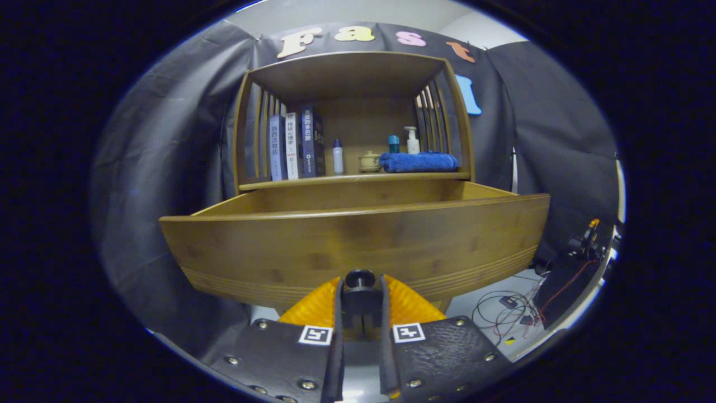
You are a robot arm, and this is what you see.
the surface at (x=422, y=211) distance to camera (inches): 6
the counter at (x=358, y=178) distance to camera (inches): 15
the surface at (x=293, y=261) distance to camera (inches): 7
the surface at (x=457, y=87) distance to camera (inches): 12
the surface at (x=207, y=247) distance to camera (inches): 6
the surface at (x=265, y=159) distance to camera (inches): 19
